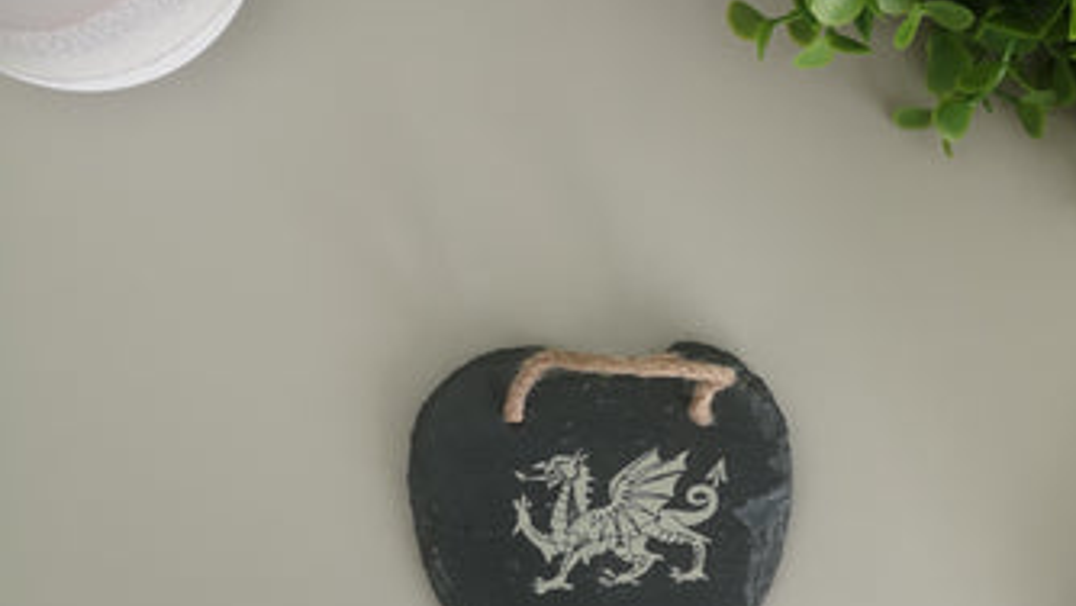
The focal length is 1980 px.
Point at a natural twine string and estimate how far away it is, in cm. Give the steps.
Location: (629, 369)
Endpoints: (513, 378), (736, 378)
Apparent size = 736 − 513 = 223 px
True size ≈ 5.6 cm
Distance = focal length × true size / apparent size = 1980 × 5.6 / 223 = 49.7 cm
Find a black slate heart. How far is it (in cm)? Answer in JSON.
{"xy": [600, 527], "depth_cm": 49.9}
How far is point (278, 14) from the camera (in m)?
0.540
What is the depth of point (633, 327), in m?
0.522
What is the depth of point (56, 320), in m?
0.515
